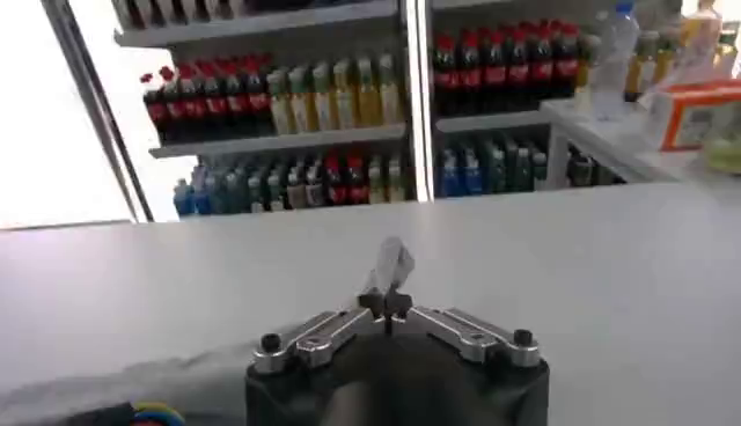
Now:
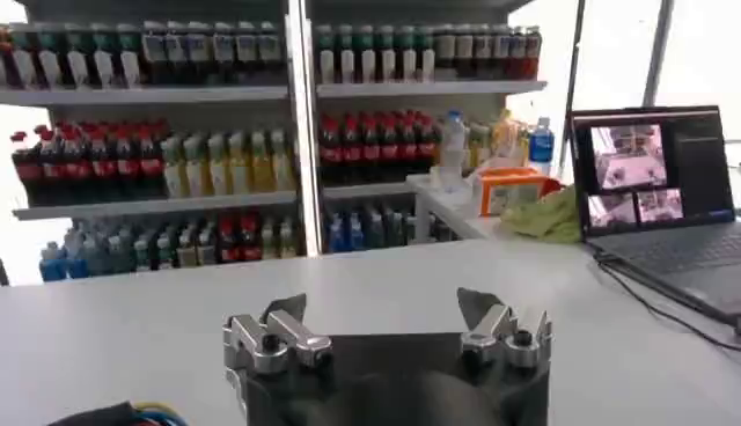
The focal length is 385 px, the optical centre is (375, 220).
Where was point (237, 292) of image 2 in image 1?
[345, 243]
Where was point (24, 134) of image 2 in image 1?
[151, 76]
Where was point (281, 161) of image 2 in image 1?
[390, 90]
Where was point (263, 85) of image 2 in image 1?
[370, 1]
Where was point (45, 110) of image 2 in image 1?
[167, 51]
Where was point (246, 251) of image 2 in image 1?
[352, 190]
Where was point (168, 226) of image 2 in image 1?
[277, 163]
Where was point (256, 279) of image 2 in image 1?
[366, 228]
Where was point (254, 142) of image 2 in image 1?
[360, 71]
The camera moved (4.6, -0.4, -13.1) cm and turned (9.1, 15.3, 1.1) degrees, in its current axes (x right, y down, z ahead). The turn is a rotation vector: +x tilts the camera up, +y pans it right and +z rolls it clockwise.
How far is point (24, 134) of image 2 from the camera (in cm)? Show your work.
Match in image 1: (151, 76)
Lens distortion: small
Without the rotation = (151, 76) rotated by (-9.1, -15.3, -1.1) degrees = (-2, 125)
Shift in x = -2 - 24 = -26 px
Pixels from centre = -2 - 375 = -377 px
Depth = (focal length * move right - pixels from centre * move ahead) / shift = (385 * 4.6 - (-377) * (-13.1)) / (-26) = (1771 - 4938.7) / (-26) = -3167.7 / (-26) = 121.8 cm
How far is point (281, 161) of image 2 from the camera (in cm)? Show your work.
Match in image 1: (390, 90)
Lens distortion: small
Without the rotation = (390, 90) rotated by (-9.1, -15.3, -1.1) degrees = (285, 154)
Shift in y = 154 - 161 = -7 px, too small to triangulate
Depth by eye ~ 134.9 cm
